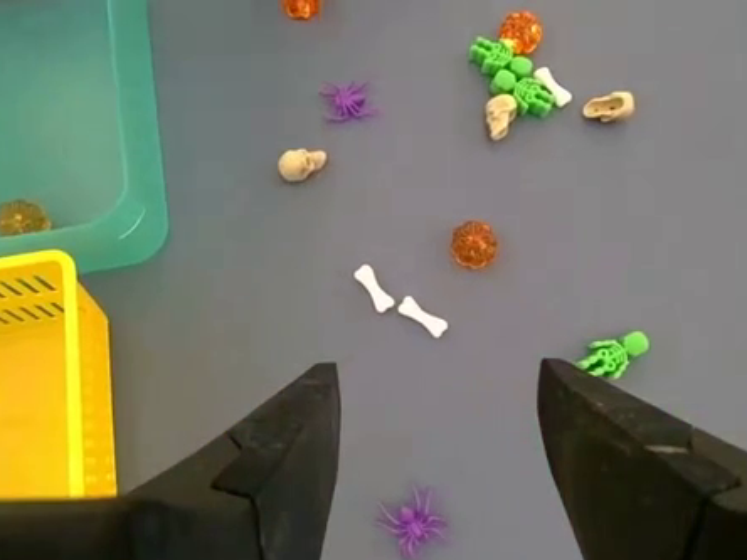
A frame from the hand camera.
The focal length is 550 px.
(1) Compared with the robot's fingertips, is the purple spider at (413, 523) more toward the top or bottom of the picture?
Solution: bottom
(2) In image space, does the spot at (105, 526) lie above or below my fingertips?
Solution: below
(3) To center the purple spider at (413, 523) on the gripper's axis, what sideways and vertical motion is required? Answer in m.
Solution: 0.003 meters right; 0.125 meters down
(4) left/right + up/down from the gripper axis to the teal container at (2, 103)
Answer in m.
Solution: 0.219 meters left; 0.053 meters up
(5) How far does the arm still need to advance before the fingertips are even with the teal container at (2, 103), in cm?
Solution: about 21.9 centimeters
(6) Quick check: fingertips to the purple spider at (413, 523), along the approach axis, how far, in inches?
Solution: about 3.9 inches
